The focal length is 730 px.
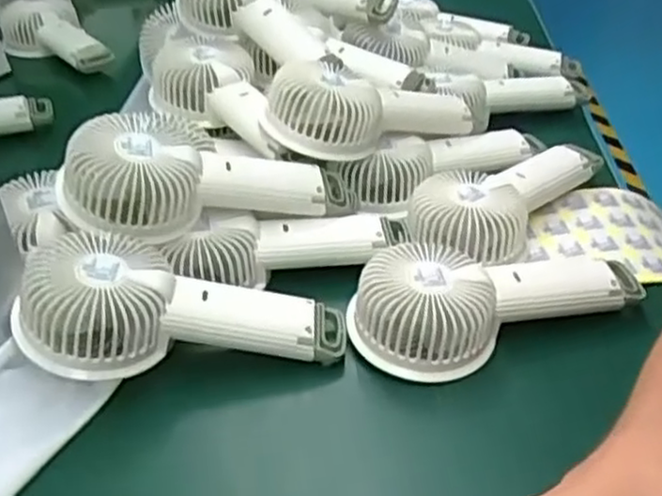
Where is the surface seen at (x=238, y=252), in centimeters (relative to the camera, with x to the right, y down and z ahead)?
(-5.9, 0.3, 47.3)

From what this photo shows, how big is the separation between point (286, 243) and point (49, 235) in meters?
0.15

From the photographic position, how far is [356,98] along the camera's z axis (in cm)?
52.4

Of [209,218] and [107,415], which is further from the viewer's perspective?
[209,218]

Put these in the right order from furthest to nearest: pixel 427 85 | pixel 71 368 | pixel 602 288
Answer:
pixel 427 85
pixel 602 288
pixel 71 368

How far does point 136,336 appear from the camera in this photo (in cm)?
40.6

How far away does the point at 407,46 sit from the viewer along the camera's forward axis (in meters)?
0.67

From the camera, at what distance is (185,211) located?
465 mm

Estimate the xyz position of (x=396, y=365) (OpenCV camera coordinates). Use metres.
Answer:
(0.038, 0.068, 0.421)

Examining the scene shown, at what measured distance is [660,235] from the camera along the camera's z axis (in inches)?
20.97

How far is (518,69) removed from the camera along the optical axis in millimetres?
701

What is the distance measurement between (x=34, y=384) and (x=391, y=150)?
29.1cm

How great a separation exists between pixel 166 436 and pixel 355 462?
106mm

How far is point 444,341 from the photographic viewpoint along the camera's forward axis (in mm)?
415

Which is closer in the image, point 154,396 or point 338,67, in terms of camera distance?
point 154,396

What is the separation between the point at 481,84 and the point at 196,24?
0.827 feet

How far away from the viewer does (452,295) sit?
422 mm

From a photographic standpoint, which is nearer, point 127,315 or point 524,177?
point 127,315

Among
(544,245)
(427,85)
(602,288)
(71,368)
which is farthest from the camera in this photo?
(427,85)

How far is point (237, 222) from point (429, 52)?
0.30 meters

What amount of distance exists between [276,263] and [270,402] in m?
0.10

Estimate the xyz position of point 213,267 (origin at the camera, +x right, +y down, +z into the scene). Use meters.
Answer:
(-0.076, 0.012, 0.476)

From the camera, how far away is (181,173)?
0.46m
